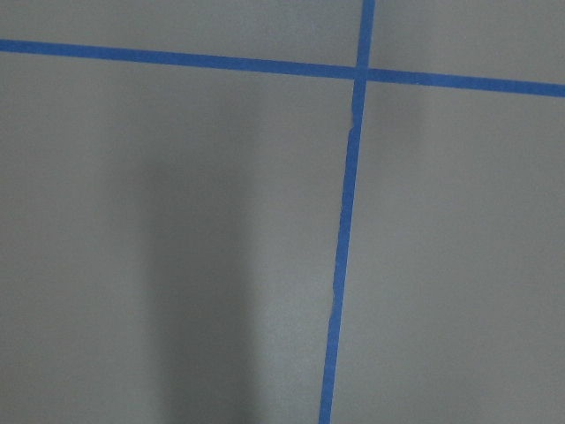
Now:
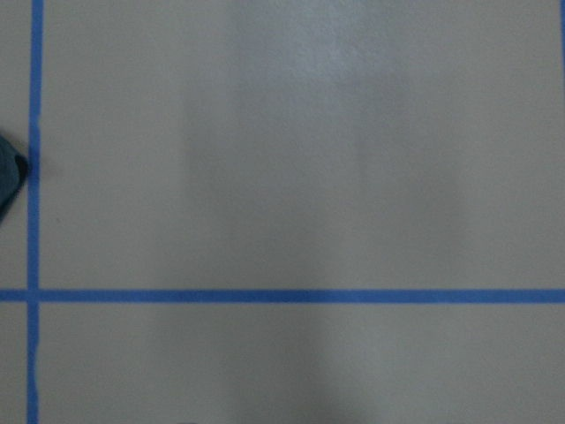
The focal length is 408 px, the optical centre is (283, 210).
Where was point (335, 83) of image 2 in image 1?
out of view
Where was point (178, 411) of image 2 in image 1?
[17, 152]
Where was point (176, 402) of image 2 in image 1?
[15, 145]
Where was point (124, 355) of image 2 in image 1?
out of view
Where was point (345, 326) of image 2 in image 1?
[165, 88]
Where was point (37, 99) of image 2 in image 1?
out of view
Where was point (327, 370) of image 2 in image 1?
[146, 126]
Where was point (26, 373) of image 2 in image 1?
out of view
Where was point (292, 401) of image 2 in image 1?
[115, 150]
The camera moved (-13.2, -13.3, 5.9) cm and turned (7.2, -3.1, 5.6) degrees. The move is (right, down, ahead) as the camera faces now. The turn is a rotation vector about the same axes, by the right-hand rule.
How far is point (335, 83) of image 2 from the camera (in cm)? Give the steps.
Same point in image 1: out of view, so can't triangulate
Depth by eye: about 30.4 cm
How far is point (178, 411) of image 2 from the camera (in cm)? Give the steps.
Same point in image 1: (17, 152)
Lens distortion: small
Without the rotation = (17, 152) rotated by (-7.2, 3.1, -5.6) degrees = (47, 229)
Disparity in y = 229 - 411 = -182 px
Pixels from centre = 229 - 210 = 19 px
Depth = (focal length * move down - pixels from centre * move ahead) / disparity = (408 * (-13.3) - 19 * 5.9) / (-182) = (-5426.4 - 112.1) / (-182) = -5538.5 / (-182) = 30.4 cm
